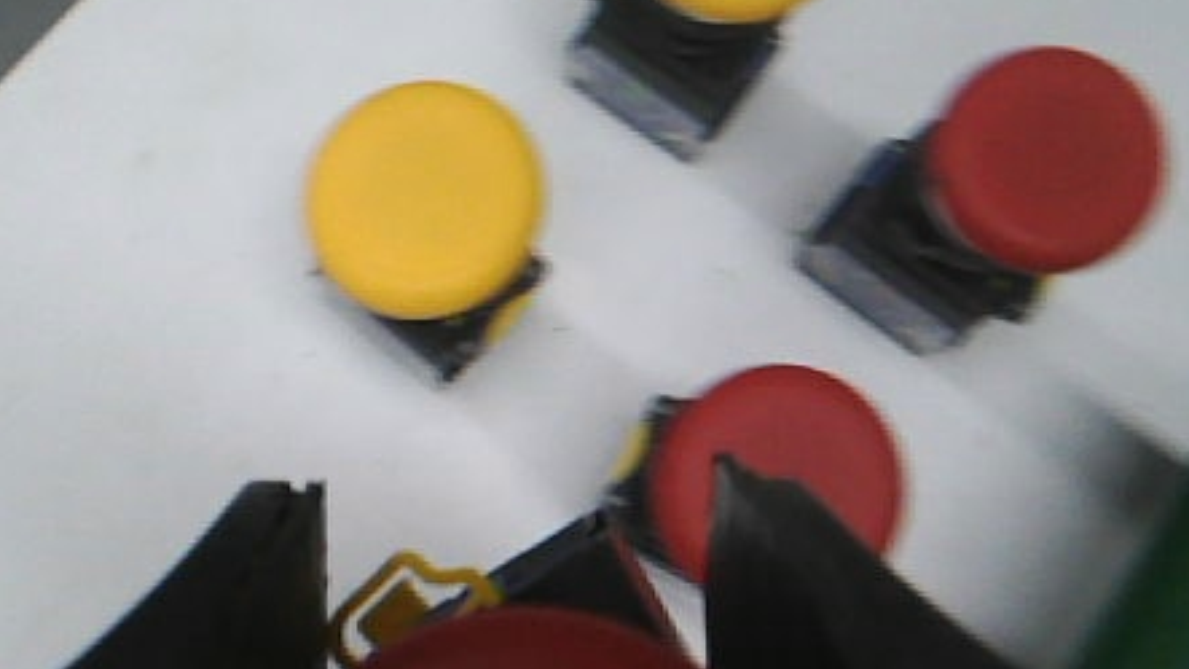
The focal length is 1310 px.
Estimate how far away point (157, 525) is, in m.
0.26
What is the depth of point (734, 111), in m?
0.27
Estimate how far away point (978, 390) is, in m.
0.28
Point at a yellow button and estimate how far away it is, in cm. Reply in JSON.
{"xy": [422, 184], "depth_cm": 20.4}
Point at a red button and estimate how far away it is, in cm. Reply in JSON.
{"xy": [1042, 151], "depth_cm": 21.0}
